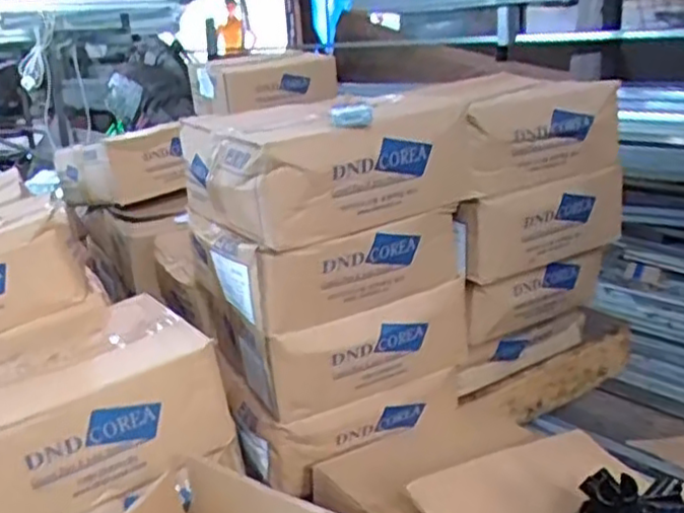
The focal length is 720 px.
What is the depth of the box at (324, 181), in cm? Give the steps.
Endpoints: (187, 190), (468, 151)
Real size ~ 40.9 cm
Size in the image = sqrt((468 - 187)**2 + (190 - 151)**2) = 284 px
Distance from the camera = focal length * real size / size in the image = 720 * 40.9 / 284 = 103.7 cm
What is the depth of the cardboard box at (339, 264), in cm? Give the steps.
Endpoints: (199, 272), (457, 269)
Real size ~ 37.5 cm
Size in the image = sqrt((457 - 199)**2 + (272 - 269)**2) = 258 px
Distance from the camera = focal length * real size / size in the image = 720 * 37.5 / 258 = 104.7 cm
